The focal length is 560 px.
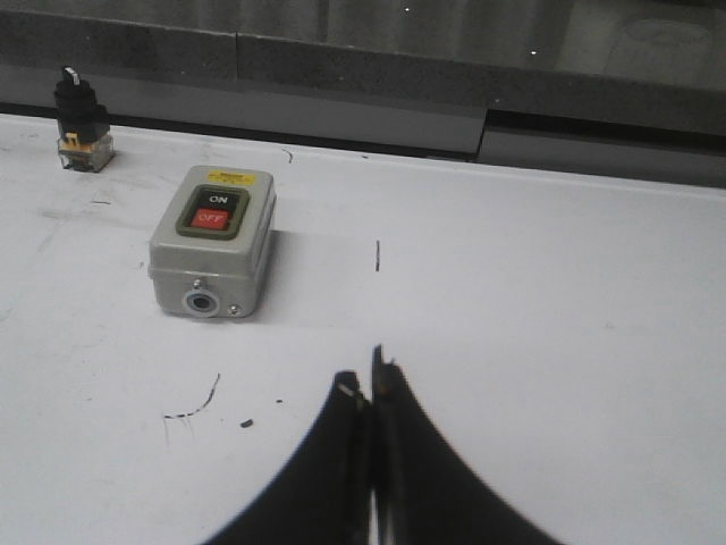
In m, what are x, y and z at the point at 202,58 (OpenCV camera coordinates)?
(-0.132, -0.169, 0.473)

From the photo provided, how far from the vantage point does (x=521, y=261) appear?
16.16 inches

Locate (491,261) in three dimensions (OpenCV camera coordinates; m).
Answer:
(0.096, 0.002, 0.407)

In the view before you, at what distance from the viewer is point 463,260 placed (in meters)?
0.41

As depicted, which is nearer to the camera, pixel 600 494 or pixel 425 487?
pixel 425 487

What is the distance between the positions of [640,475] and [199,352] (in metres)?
0.23

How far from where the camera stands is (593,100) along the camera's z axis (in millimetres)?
483

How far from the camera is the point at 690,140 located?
0.53m

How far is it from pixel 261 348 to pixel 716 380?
0.27 m

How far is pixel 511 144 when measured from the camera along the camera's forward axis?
1.739 ft

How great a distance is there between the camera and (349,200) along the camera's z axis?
456mm

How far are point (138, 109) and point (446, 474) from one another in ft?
1.70

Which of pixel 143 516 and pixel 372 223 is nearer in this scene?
pixel 143 516

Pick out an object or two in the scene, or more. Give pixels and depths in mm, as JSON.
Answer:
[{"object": "box", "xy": [212, 241], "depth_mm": 305}]

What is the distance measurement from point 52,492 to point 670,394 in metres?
0.32

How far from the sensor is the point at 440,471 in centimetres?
7.5

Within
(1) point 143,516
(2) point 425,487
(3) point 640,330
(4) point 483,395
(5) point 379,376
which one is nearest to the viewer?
(2) point 425,487

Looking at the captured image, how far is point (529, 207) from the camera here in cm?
47.6
